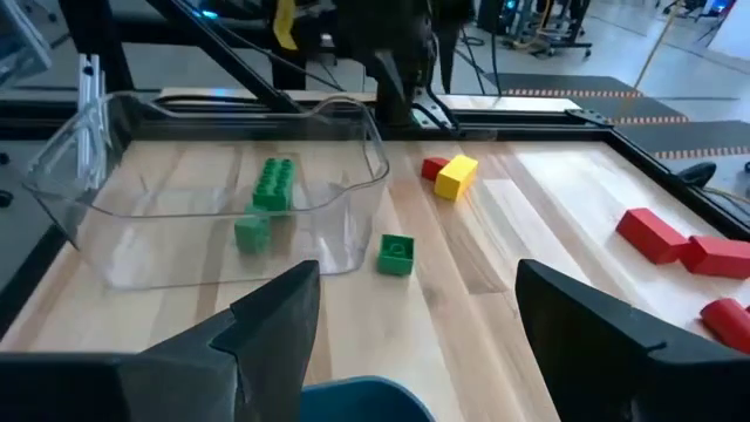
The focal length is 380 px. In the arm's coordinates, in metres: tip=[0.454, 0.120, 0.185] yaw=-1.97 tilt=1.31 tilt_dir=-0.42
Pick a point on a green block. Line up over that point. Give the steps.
Green block: pixel (396, 245)
Where the gripper would land: below the image
Offset right in the image ≈ 0.016 m
Offset up in the image ≈ 0.197 m
Image right, in the arm's axes = (cos(yaw), sin(yaw)) = (cos(-1.97), sin(-1.97)) = (-0.389, -0.921)
Image up, in the arm's axes = (-sin(yaw), cos(yaw)) = (0.921, -0.389)
Move = offset right × image right + offset up × image up = 0.016 × (-0.389, -0.921) + 0.197 × (0.921, -0.389) = (0.175, -0.091) m
Target = tip + move = (0.454, 0.120) + (0.175, -0.091) = (0.629, 0.029) m
Distance to move = √(0.175² + (-0.091)²) = 0.197 m
Lined up before the move (within 0.02 m)? 0.197 ≥ 0.02, so no
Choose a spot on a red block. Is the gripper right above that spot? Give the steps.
Red block: pixel (652, 236)
Where the gripper would land: below the image
Offset right in the image ≈ 0.297 m
Offset up in the image ≈ 0.239 m
Image right, in the arm's axes = (cos(yaw), sin(yaw)) = (cos(-1.97), sin(-1.97)) = (-0.389, -0.921)
Image up, in the arm's axes = (-sin(yaw), cos(yaw)) = (0.921, -0.389)
Move = offset right × image right + offset up × image up = 0.297 × (-0.389, -0.921) + 0.239 × (0.921, -0.389) = (0.105, -0.367) m
Target = tip + move = (0.454, 0.120) + (0.105, -0.367) = (0.559, -0.247) m
Distance to move = √(0.105² + (-0.367)²) = 0.382 m
Lined up (within 0.02 m)? 0.382 ≥ 0.02, so no
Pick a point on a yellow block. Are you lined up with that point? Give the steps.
Yellow block: pixel (457, 175)
Where the gripper would land: below the image
Offset right in the image ≈ 0.094 m
Offset up in the image ≈ 0.323 m
Image right, in the arm's axes = (cos(yaw), sin(yaw)) = (cos(-1.97), sin(-1.97)) = (-0.389, -0.921)
Image up, in the arm's axes = (-sin(yaw), cos(yaw)) = (0.921, -0.389)
Move = offset right × image right + offset up × image up = 0.094 × (-0.389, -0.921) + 0.323 × (0.921, -0.389) = (0.261, -0.212) m
Target = tip + move = (0.454, 0.120) + (0.261, -0.212) = (0.715, -0.092) m
Distance to move = √(0.261² + (-0.212)²) = 0.336 m
Lined up (within 0.02 m)? 0.336 ≥ 0.02, so no
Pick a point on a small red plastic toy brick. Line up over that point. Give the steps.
Small red plastic toy brick: pixel (724, 317)
Where the gripper would land: below the image
Offset right in the image ≈ 0.307 m
Offset up in the image ≈ 0.137 m
Image right, in the arm's axes = (cos(yaw), sin(yaw)) = (cos(-1.97), sin(-1.97)) = (-0.389, -0.921)
Image up, in the arm's axes = (-sin(yaw), cos(yaw)) = (0.921, -0.389)
Move = offset right × image right + offset up × image up = 0.307 × (-0.389, -0.921) + 0.137 × (0.921, -0.389) = (0.007, -0.336) m
Target = tip + move = (0.454, 0.120) + (0.007, -0.336) = (0.461, -0.216) m
Distance to move = √(0.007² + (-0.336)²) = 0.336 m
Lined up before the move (within 0.02 m)? 0.336 ≥ 0.02, so no
